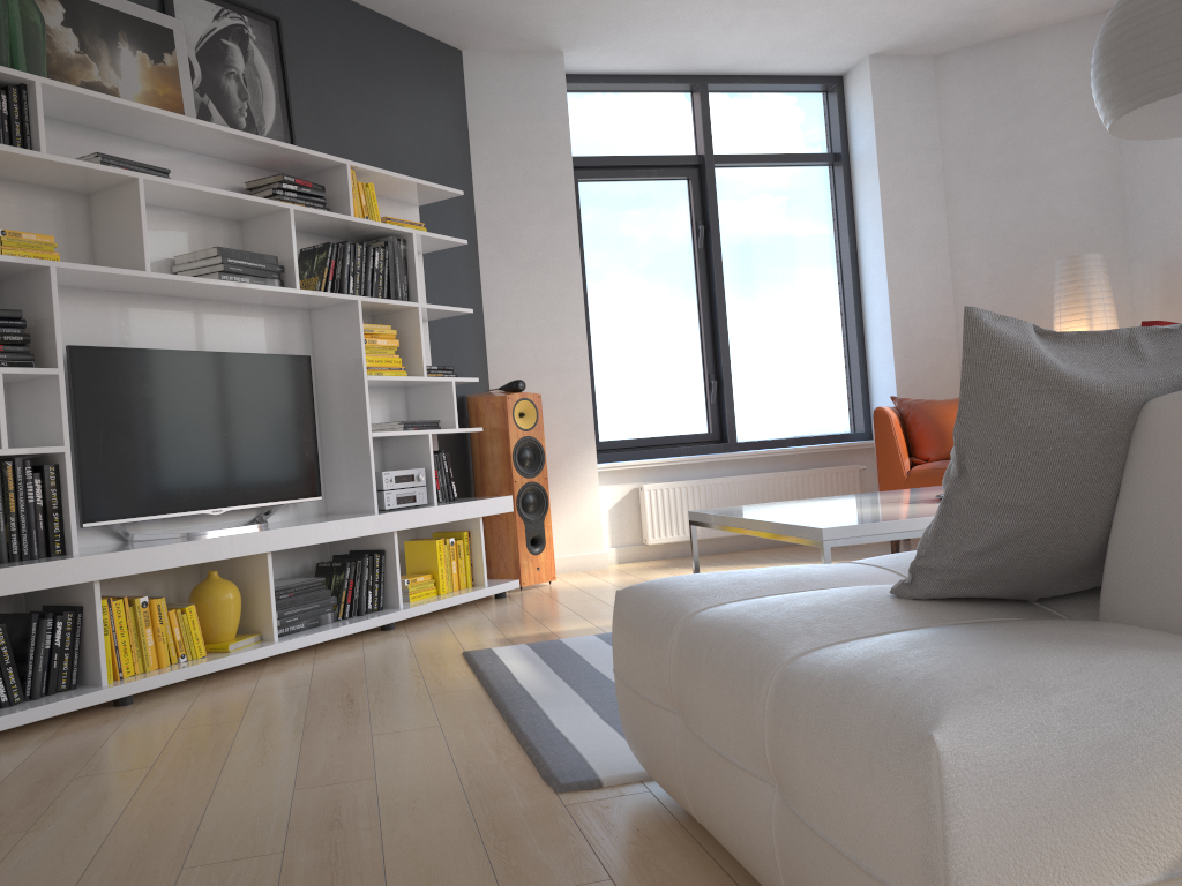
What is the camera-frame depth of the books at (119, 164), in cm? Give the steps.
Opposite edges: (83, 155), (170, 175)
Physical size across the view ≈ 32.0 cm
Size in the image = √((170 − 83)² + (175 − 155)²) = 89 px
Focal length ≈ 1020 px
Distance = focal length × physical size ÷ size in the image = 1020 × 32.0 ÷ 89 = 366.7 cm
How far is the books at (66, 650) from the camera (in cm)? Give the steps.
Opposite edges: (62, 605), (62, 691)
Physical size across the view ≈ 27.7 cm
Size in the image = 691 − 605 = 86 px
Distance = focal length × physical size ÷ size in the image = 1020 × 27.7 ÷ 86 = 328.5 cm
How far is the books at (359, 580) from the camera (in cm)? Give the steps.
Opposite edges: (352, 551), (358, 615)
Physical size across the view ≈ 27.5 cm
Size in the image = √((358 − 352)² + (615 − 551)²) = 64 px
Distance = focal length × physical size ÷ size in the image = 1020 × 27.5 ÷ 64 = 438.3 cm
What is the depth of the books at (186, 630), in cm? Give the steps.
Opposite edges: (182, 605), (197, 658)
Physical size across the view ≈ 19.6 cm
Size in the image = √((197 − 182)² + (658 − 605)²) = 55 px
Distance = focal length × physical size ÷ size in the image = 1020 × 19.6 ÷ 55 = 363.5 cm
